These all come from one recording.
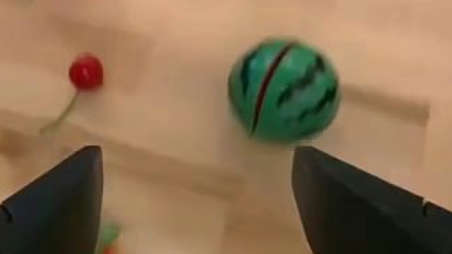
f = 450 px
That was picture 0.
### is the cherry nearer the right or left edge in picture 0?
left

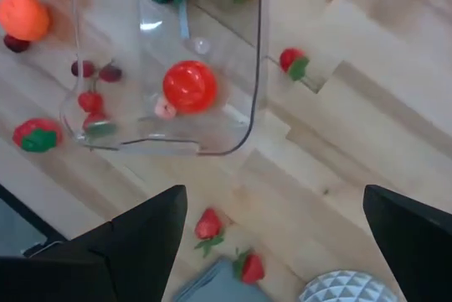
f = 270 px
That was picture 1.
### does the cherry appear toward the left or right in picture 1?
left

